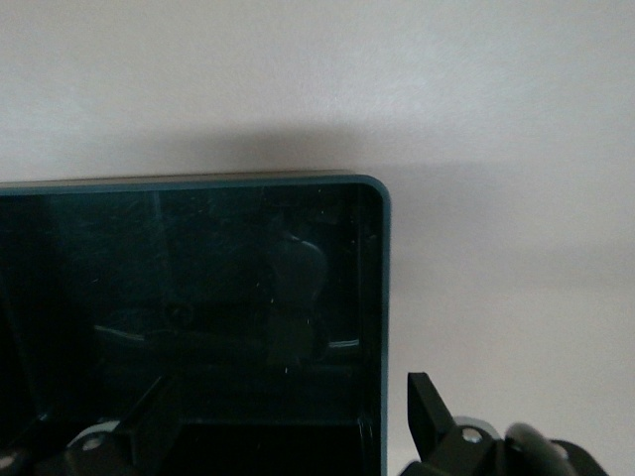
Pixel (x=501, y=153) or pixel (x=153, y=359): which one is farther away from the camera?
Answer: pixel (x=153, y=359)
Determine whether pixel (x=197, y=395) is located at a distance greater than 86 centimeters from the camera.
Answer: no
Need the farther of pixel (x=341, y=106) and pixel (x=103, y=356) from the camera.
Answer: pixel (x=103, y=356)
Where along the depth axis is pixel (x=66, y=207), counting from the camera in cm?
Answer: 30.2
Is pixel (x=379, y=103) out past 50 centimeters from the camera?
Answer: no
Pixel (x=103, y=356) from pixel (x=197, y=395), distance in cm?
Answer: 9.0
